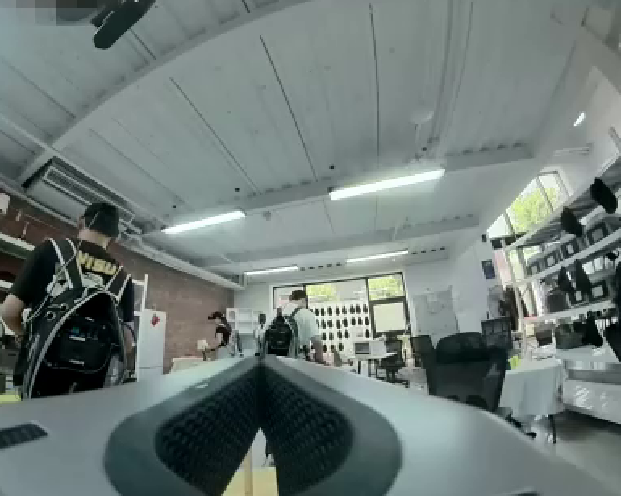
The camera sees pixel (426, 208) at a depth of 12.6 feet.
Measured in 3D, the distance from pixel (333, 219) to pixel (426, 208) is 5.0 feet.
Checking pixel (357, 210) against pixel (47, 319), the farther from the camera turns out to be pixel (357, 210).
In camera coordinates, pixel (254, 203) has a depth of 10.2 feet.
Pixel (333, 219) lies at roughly 13.1 feet from the camera.
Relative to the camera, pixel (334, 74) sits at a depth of 5.4 feet.
